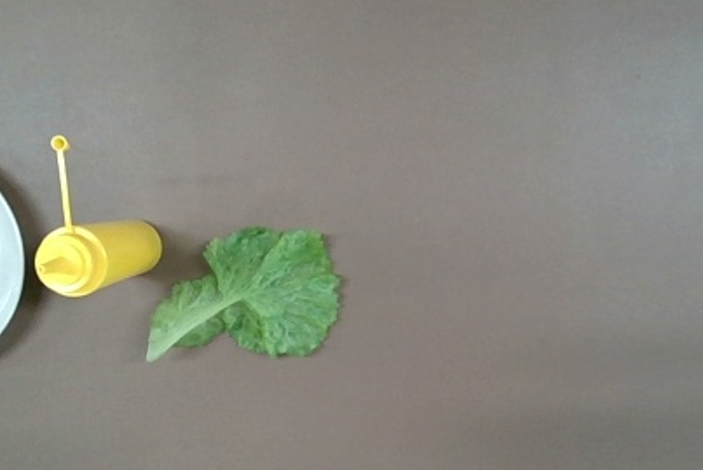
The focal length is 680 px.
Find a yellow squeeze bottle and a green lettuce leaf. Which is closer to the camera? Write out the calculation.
Yellow squeeze bottle: at (79, 257), depth ~ 43.5 cm
Green lettuce leaf: at (269, 292), depth ~ 57.0 cm
Comparison: 43.5 < 57.0
Closer: yellow squeeze bottle
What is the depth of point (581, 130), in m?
0.571
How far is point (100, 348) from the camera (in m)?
0.597
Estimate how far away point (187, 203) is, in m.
0.582
